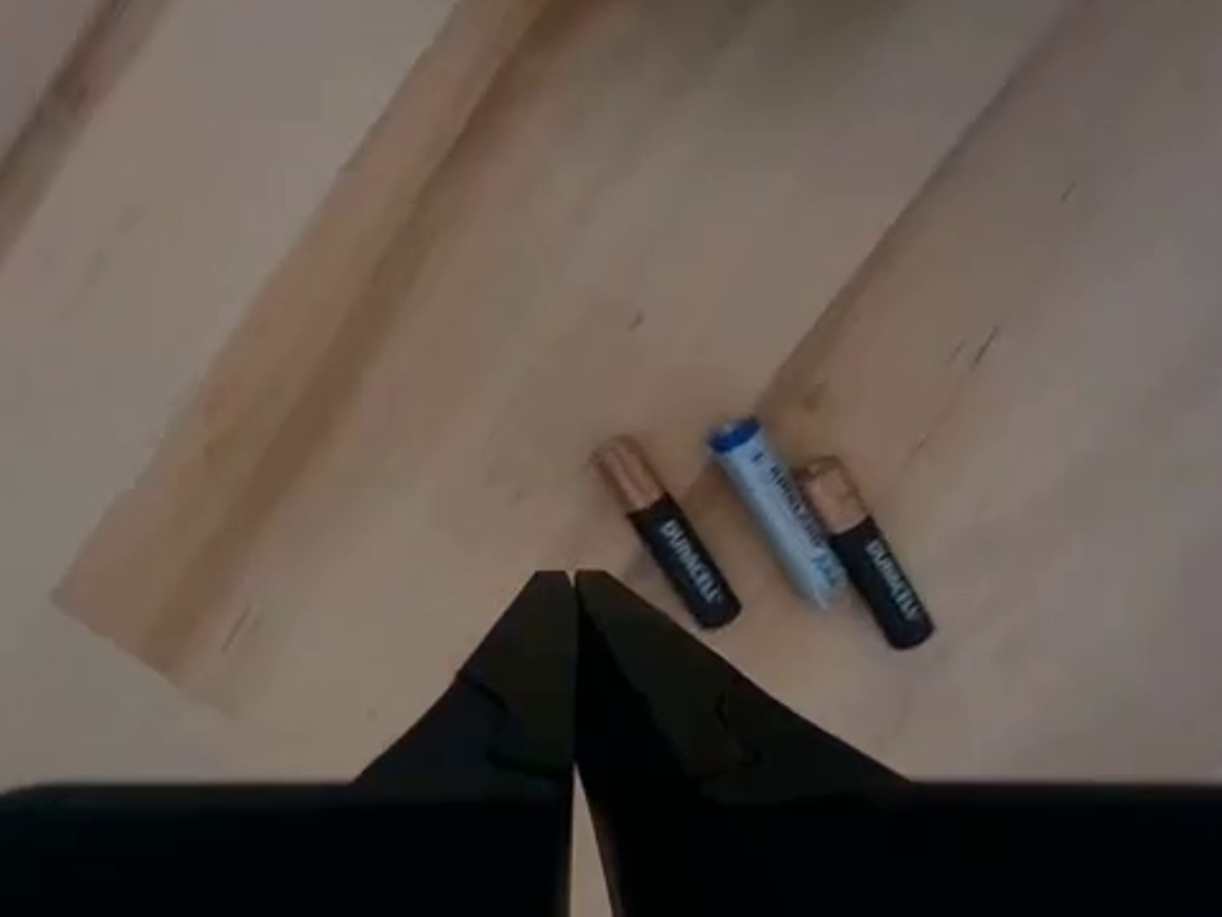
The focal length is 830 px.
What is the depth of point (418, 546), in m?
0.170
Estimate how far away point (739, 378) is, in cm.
16.6
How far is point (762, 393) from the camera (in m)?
0.167
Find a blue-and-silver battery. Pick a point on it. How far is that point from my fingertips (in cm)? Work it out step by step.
Where the fingertips would meet: pixel (565, 610), depth ≈ 11.0 cm
Blue-and-silver battery: pixel (757, 472), depth ≈ 16.1 cm
Ahead = object depth - fingertip depth = 16.1 - 11.0 = 5.1 cm
Right of the fingertips ≈ 4.2 cm
Down from the fingertips ≈ -1.8 cm
Straight-line distance = sqrt(ahead^2 + right^2 + down^2) = sqrt(5.1^2 + 4.2^2 + (-1.8)^2) = 6.8 cm
